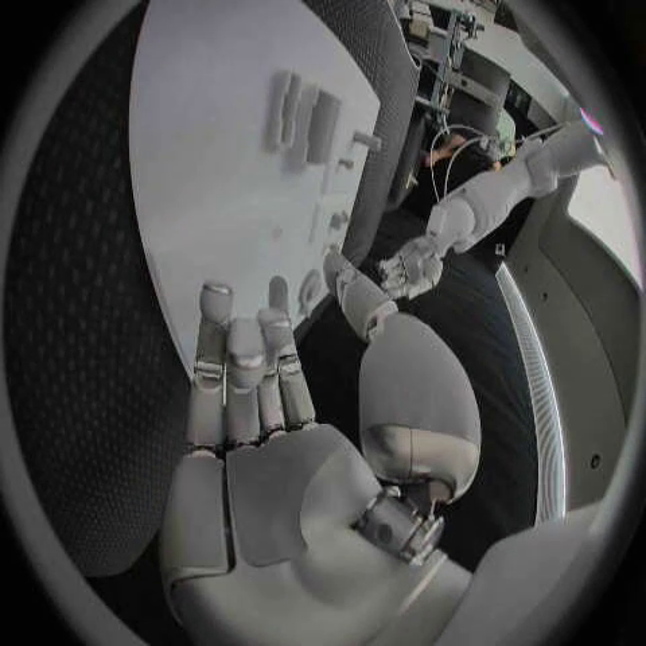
- depth of the point at 179,357: 14 centimeters
- depth of the point at 373,158: 35 centimeters
- the point at 233,269 vs the point at 205,263 farther: the point at 233,269
